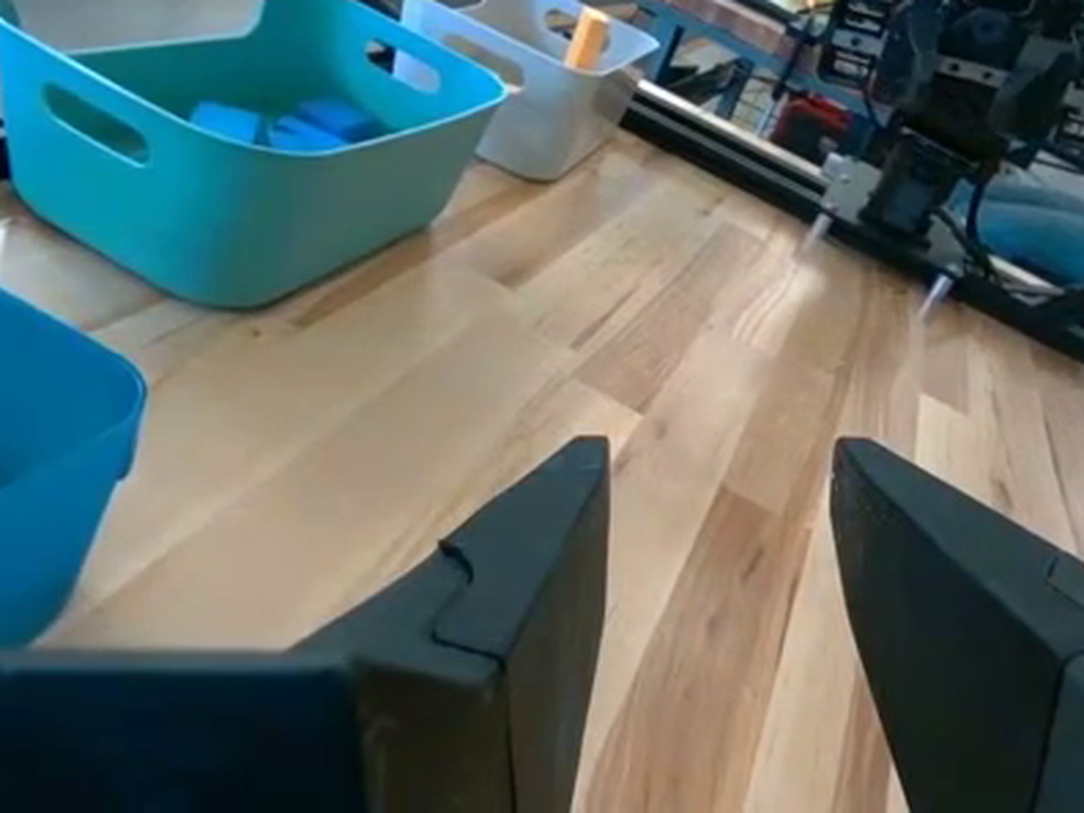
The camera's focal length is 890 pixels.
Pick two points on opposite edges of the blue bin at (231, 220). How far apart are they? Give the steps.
Physical size ~ 18.5 cm
Opposite edges: (9, 149), (477, 141)
Apparent size = sqrt((477 - 9)**2 + (149 - 141)**2) = 468 px
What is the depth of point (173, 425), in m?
0.286
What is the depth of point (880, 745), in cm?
29.0
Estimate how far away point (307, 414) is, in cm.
31.4
